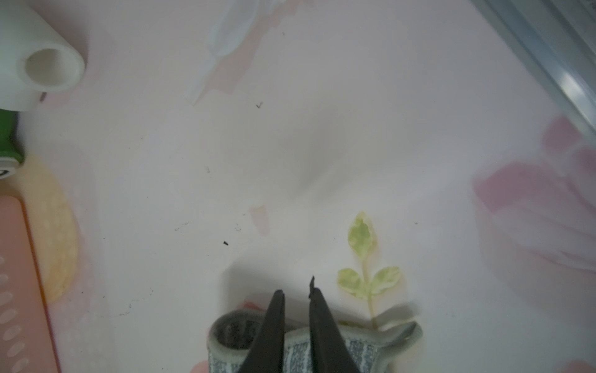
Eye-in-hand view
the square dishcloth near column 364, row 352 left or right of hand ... right
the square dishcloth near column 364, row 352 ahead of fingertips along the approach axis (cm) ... 1.4
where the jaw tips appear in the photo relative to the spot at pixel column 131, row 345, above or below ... above
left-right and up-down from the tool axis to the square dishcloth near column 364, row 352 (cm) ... 4.5 to the right; 6.5 down
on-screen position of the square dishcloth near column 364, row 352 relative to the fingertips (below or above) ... below
